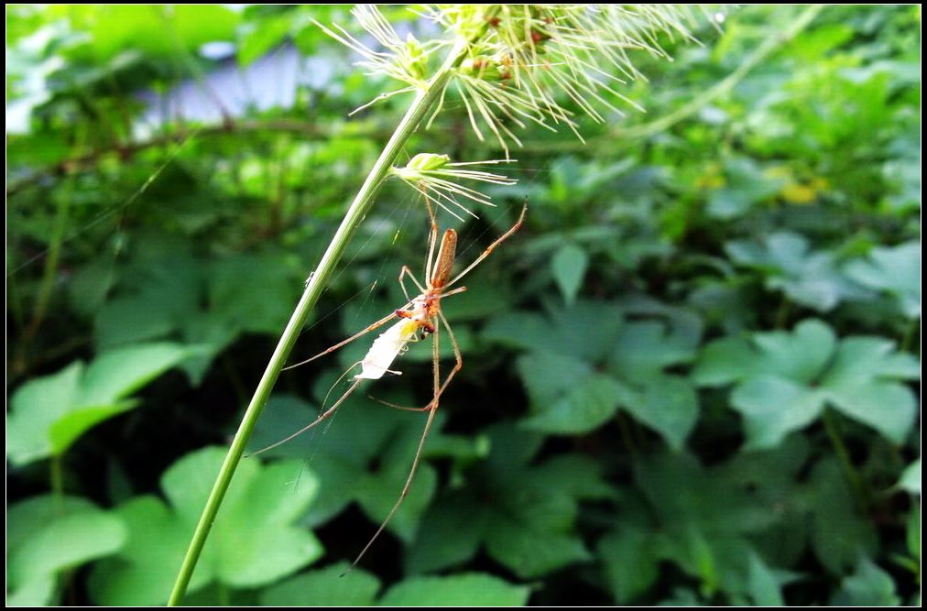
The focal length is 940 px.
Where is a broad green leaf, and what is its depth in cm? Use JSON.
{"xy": [232, 539], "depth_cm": 22.2}
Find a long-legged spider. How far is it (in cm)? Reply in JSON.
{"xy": [405, 332], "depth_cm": 10.9}
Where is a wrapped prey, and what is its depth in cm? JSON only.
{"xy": [387, 349], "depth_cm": 10.3}
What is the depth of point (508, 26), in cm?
9.4
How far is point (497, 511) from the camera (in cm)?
26.8
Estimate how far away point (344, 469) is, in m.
0.259
